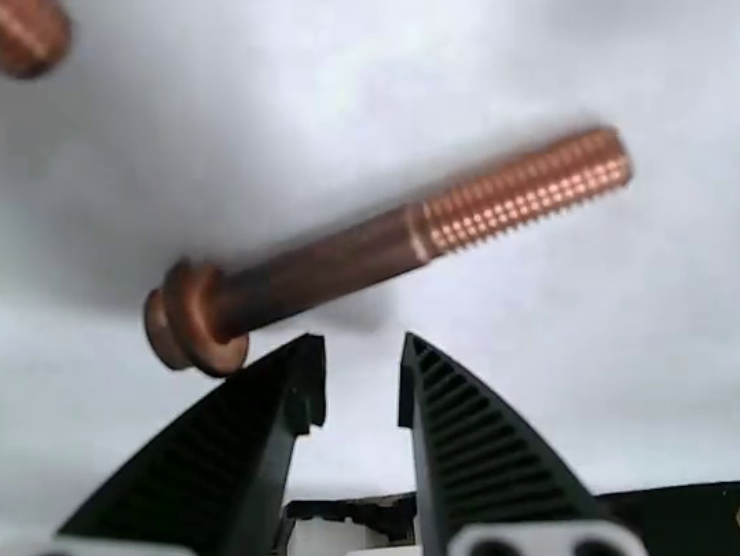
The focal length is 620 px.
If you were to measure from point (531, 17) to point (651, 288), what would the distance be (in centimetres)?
7.2

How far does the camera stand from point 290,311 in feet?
0.359

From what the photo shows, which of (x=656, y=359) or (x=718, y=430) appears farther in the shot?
(x=718, y=430)

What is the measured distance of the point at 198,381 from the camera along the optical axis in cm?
15.6

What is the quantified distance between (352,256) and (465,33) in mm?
39

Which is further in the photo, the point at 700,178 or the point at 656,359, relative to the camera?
the point at 656,359

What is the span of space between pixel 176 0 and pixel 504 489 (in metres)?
0.077

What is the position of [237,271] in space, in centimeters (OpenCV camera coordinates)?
(-2.5, -0.1, 11.5)

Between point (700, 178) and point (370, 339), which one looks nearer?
point (700, 178)

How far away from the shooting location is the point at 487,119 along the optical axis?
0.290 feet

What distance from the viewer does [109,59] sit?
78 mm

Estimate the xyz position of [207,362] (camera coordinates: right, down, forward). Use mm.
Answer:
(-30, 16, 114)

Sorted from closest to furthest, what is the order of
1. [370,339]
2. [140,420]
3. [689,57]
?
[689,57] → [370,339] → [140,420]

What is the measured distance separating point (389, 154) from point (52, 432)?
0.461ft

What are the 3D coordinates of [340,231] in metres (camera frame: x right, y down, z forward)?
(-0.005, -0.008, 0.106)

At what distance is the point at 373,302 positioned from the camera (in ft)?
0.425

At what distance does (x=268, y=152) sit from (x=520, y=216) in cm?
3.9

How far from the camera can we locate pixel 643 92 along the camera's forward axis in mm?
87

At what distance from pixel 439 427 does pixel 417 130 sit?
0.157ft

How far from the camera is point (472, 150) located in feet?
0.305

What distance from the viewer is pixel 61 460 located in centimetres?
19.4

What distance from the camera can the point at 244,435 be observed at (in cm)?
10.0

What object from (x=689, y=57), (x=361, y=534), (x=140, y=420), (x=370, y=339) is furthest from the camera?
(x=361, y=534)
